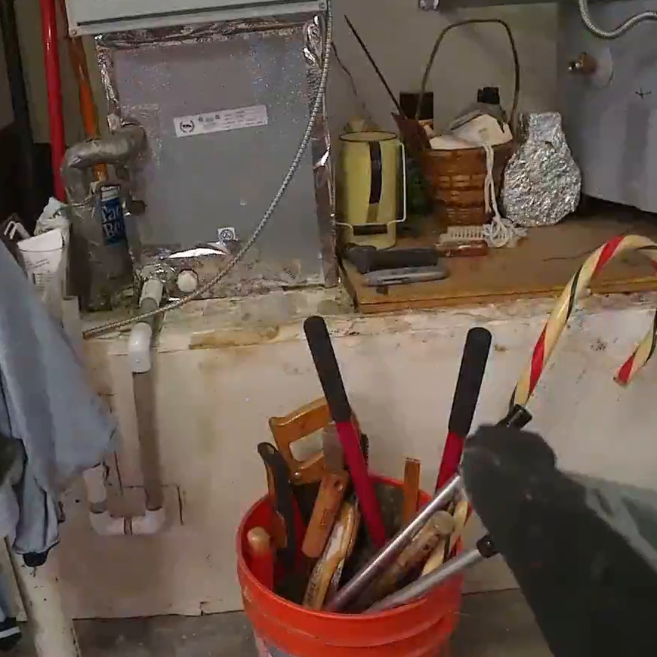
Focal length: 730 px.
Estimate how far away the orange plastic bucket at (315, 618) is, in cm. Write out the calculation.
True size ≈ 27.3 cm
Opposite edges: (243, 604), (448, 644)
Size in the image = √((448 − 243)² + (644 − 604)²) = 209 px
Depth = focal length × true size ÷ size in the image = 730 × 27.3 ÷ 209 = 95.4 cm
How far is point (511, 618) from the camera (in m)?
1.247
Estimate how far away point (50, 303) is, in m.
1.150
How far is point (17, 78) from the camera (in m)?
1.384
